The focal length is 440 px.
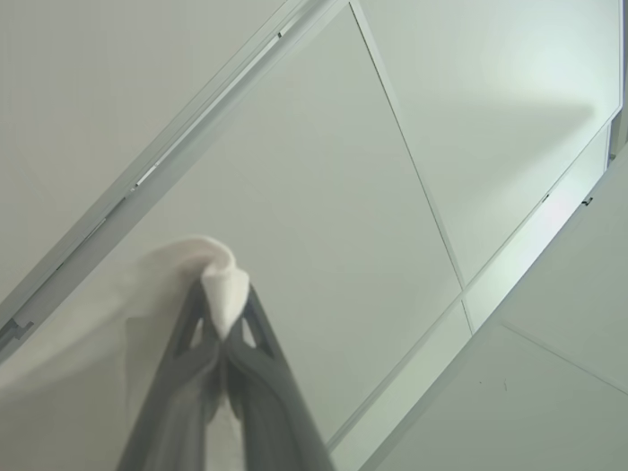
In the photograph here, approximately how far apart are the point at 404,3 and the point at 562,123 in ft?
2.141

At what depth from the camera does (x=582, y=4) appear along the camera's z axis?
1.067 meters

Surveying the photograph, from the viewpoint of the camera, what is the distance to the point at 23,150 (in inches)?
20.64

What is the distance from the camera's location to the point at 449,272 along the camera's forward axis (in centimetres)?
115.7

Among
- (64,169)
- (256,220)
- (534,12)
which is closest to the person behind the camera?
(64,169)

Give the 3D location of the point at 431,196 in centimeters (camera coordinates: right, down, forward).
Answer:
(24.0, -8.1, 99.2)

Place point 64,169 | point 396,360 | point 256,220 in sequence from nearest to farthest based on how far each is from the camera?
point 64,169
point 256,220
point 396,360

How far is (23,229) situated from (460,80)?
0.809m

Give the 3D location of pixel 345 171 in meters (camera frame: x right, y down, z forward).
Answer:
(0.056, -0.116, 0.839)

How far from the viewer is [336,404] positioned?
3.673ft

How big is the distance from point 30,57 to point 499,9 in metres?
0.810

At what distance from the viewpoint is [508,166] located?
1131mm

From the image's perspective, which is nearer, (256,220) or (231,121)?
(231,121)

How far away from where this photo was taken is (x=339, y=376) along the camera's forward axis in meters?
1.080

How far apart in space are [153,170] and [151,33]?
192 mm

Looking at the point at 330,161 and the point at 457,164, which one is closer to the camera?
the point at 330,161

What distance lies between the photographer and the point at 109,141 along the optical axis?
0.597 metres

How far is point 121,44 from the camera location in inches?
22.10

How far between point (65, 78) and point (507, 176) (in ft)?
3.226

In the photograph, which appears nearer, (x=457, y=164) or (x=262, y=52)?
(x=262, y=52)

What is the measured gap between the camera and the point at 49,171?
55.5 centimetres

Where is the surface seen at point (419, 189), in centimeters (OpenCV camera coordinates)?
(21.4, -9.4, 97.8)

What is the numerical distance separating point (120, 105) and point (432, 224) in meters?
0.719
